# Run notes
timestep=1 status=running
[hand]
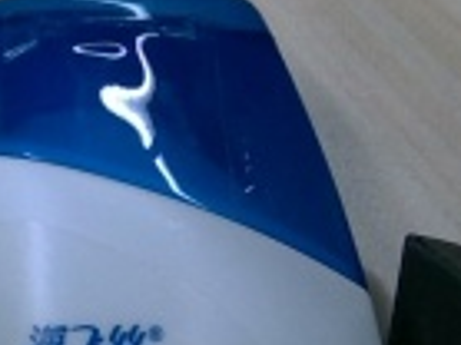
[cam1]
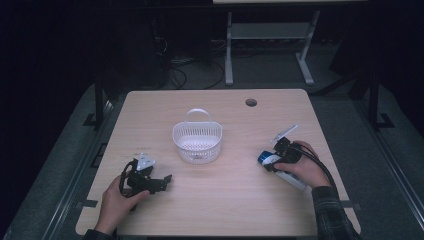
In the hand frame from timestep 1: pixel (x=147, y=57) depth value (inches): 3.3
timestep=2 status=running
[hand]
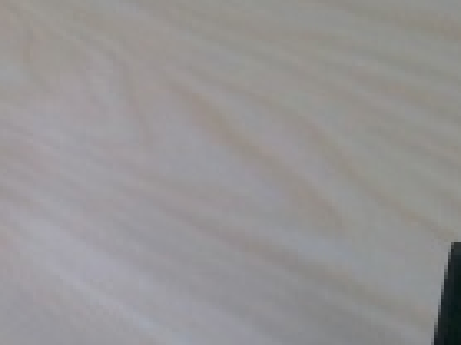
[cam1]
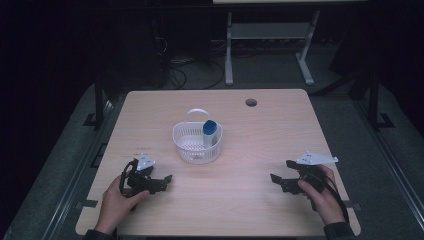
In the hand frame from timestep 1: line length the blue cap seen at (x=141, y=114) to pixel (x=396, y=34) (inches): 2.4
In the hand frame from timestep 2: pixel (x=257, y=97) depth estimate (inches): 8.4
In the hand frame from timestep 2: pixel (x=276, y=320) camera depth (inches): 6.5
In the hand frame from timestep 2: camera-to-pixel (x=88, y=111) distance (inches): 8.2
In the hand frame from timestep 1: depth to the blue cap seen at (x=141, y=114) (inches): 3.2
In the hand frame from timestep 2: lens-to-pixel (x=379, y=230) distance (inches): 7.2
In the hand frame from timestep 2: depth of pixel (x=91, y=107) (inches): 8.3
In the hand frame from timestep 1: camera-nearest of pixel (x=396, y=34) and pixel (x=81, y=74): pixel (x=81, y=74)
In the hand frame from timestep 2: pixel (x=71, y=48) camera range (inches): 8.9
